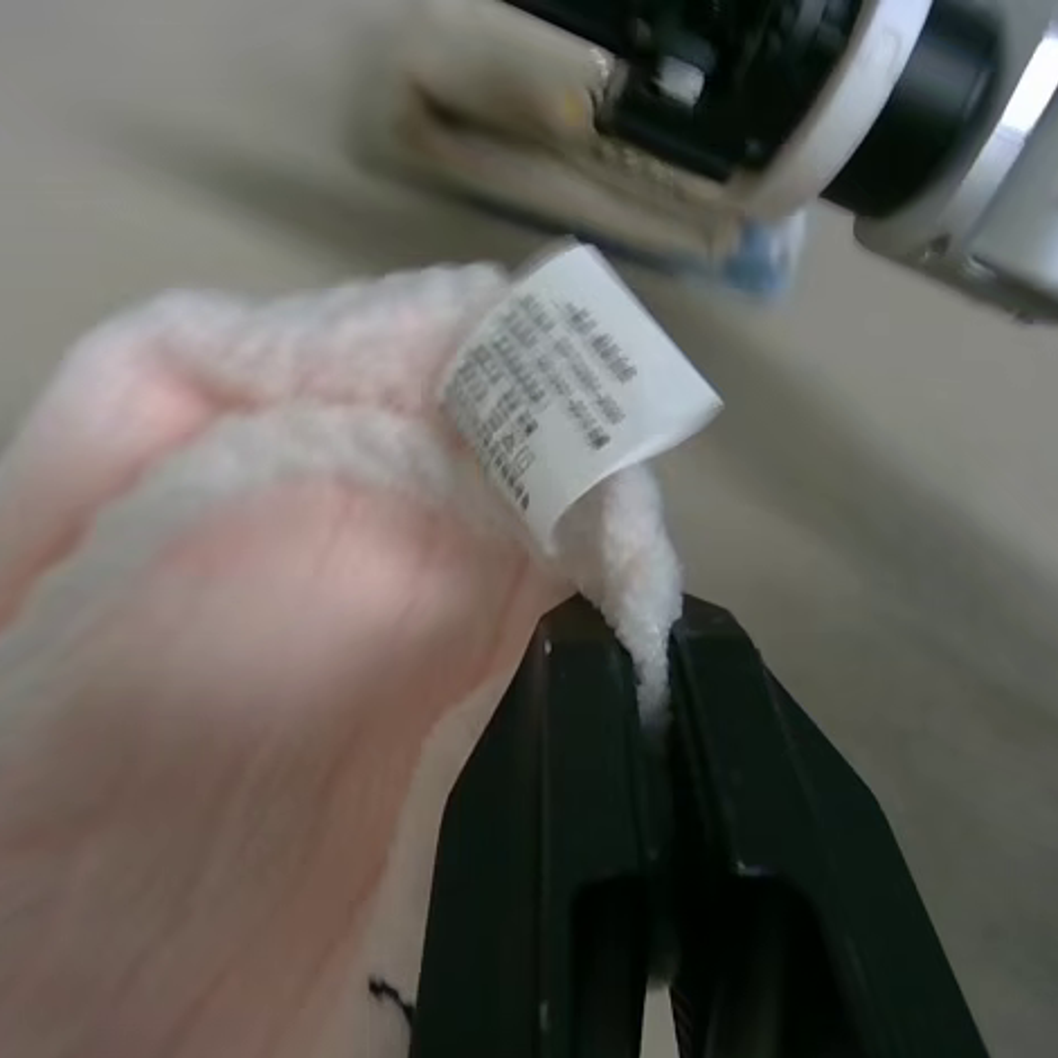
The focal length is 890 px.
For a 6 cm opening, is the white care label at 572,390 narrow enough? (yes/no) Yes.
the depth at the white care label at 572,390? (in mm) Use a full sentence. From where the picture was taken, the white care label at 572,390 is about 89 mm away.
